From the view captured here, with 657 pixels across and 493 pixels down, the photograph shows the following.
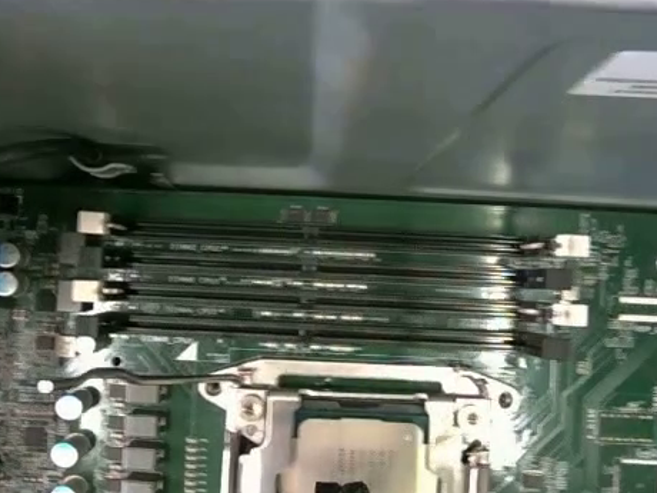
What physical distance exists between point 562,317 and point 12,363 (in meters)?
0.173

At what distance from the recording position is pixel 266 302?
18.1 centimetres

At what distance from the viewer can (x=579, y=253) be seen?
0.556 ft

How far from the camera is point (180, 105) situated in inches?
4.29

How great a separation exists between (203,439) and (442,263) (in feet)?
0.313

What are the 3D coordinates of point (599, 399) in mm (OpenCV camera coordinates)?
(88, 50, 186)

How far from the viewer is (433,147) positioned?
0.128 m

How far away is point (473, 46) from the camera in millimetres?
75

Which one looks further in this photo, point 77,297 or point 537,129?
point 77,297

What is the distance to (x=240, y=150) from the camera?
5.66 inches

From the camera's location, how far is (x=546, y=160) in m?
0.136

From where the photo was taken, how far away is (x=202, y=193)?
0.183m

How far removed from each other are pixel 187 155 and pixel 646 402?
164 mm

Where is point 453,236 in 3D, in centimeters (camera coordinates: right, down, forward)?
(4.0, -0.3, 18.4)

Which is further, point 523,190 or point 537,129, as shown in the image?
point 523,190

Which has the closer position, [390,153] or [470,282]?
[390,153]

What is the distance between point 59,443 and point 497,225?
15.5 centimetres

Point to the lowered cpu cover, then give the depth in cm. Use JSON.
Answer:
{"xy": [257, 465], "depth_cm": 17.2}
